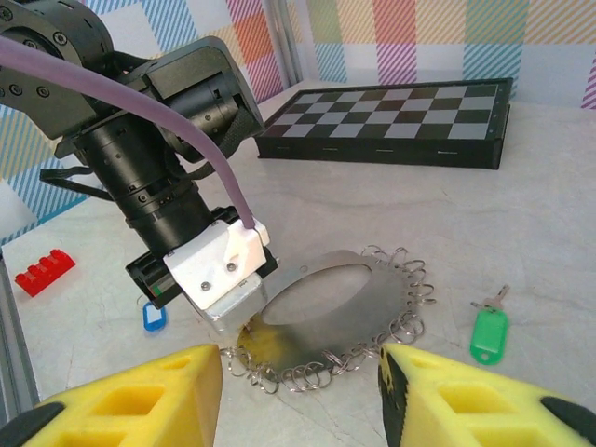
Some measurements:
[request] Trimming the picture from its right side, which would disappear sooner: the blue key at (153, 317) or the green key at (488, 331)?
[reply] the green key
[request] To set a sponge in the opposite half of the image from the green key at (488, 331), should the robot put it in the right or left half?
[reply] left
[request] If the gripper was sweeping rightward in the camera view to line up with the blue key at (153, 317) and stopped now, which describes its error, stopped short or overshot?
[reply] overshot
